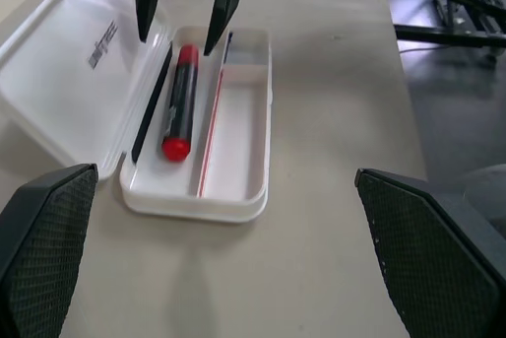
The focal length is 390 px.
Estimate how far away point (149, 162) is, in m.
0.27
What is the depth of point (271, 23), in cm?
37.8
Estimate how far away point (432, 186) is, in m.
0.08
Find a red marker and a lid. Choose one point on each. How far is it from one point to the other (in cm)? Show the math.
Red marker: pixel (177, 136), depth ≈ 25.9 cm
Lid: pixel (73, 77), depth ≈ 25.0 cm
Offset in the image plane ≈ 7.7 cm
Depth offset = 25.9 - 25.0 = 0.9 cm
Distance = sqrt(offset in the image plane^2 + depth offset^2) = sqrt(7.7^2 + 0.9^2) = 7.8 cm
